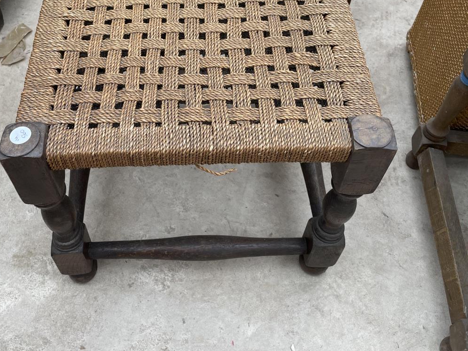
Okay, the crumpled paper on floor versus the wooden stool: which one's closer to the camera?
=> wooden stool
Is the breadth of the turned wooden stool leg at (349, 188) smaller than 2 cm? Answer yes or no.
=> no
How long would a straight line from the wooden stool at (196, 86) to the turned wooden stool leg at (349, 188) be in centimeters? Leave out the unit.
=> 21.3
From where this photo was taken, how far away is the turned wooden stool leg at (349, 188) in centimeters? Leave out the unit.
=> 95.1
